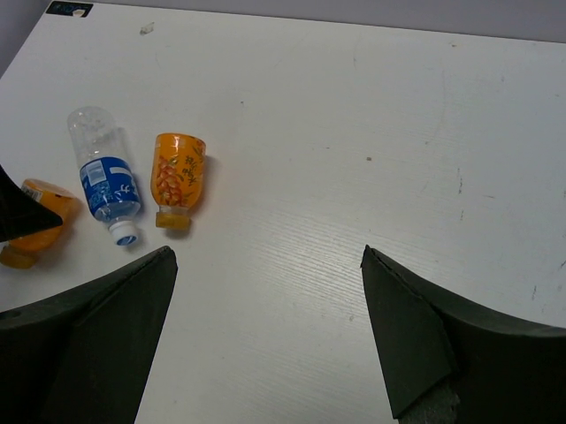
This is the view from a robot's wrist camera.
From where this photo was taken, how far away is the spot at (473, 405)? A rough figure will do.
3 in
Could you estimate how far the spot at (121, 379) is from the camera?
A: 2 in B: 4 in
B: 4 in
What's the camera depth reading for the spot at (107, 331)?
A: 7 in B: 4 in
B: 4 in
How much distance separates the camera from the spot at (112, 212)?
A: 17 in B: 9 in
A: 17 in
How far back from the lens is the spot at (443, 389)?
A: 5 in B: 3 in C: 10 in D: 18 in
B: 3 in
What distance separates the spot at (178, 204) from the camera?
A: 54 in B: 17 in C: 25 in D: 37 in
B: 17 in
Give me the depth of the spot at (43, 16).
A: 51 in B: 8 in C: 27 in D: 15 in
C: 27 in
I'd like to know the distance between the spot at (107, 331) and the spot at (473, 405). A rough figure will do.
3 in
